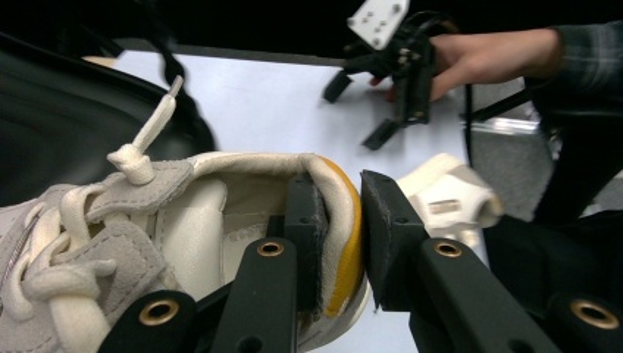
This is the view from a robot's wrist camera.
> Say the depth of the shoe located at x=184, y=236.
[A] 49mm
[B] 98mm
[B] 98mm
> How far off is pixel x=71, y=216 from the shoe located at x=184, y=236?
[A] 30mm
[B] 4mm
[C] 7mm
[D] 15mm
[A] 30mm
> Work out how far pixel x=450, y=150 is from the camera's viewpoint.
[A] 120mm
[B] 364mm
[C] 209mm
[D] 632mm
[B] 364mm
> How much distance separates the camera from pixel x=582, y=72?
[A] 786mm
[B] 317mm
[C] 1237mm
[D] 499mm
[B] 317mm
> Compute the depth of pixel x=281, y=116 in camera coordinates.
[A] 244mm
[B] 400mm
[B] 400mm
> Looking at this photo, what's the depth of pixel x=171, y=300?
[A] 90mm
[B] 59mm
[B] 59mm
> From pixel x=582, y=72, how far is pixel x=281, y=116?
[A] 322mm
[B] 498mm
[A] 322mm
